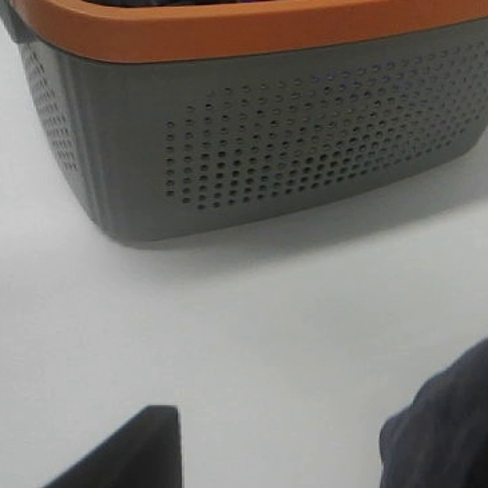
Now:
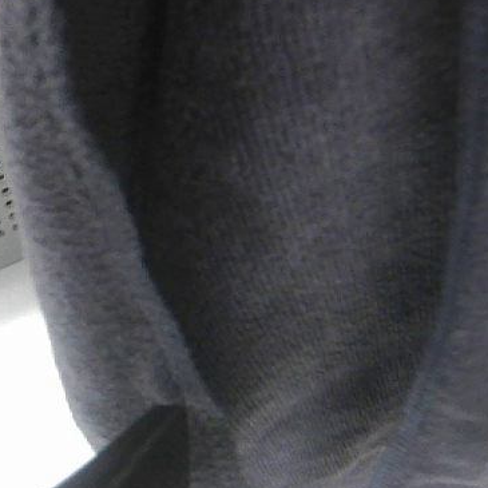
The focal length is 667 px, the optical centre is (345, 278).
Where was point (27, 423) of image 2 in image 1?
[228, 355]
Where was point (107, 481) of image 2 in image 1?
on the gripper
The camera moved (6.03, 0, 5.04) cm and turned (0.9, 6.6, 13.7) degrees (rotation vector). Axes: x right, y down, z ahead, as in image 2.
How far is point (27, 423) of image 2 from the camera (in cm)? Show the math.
In image 1: (228, 355)
Lens distortion: small
Corrected for the turn = (228, 355) rotated by (-0.9, -6.6, -13.7) degrees = (171, 403)
Disparity in x = 171 − 27 = 144 px
Pixels from centre = 171 − 345 = -174 px
Depth = (focal length × move right − pixels from centre × move ahead) ÷ disparity = (667 × 6.03 − (-174) × 5.04) ÷ 144 = (4022.01 − (-876.96)) ÷ 144 = 4898.97 ÷ 144 = 34.0 cm
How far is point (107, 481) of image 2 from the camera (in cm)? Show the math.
In image 1: it moves with the camera, so can't triangulate
Estimated depth ≈ 8.8 cm
